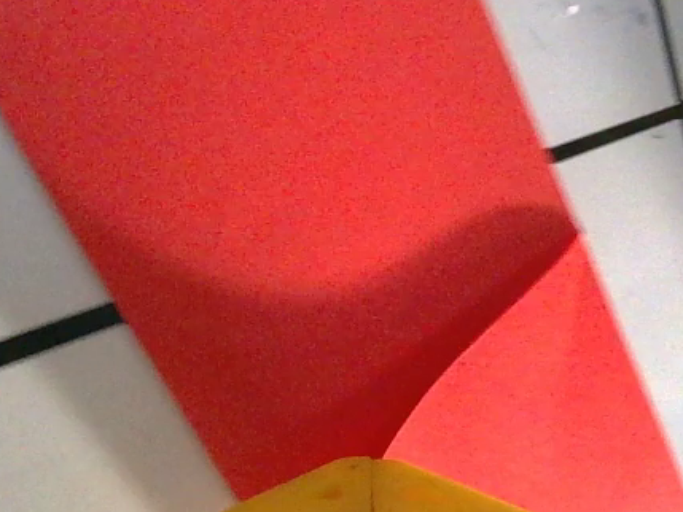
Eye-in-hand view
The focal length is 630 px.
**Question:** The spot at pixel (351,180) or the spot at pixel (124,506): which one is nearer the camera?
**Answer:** The spot at pixel (124,506).

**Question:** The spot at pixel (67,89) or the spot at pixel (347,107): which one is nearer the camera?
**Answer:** The spot at pixel (67,89).

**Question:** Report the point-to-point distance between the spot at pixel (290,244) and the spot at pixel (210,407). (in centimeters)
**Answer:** 3.1cm.

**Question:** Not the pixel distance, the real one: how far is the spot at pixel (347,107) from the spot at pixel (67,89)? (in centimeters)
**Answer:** 4.8cm.

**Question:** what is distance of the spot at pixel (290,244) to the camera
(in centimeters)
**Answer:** 11.2cm.

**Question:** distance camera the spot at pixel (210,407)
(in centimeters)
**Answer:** 10.4cm.

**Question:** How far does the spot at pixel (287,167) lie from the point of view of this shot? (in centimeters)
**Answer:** 11.2cm.

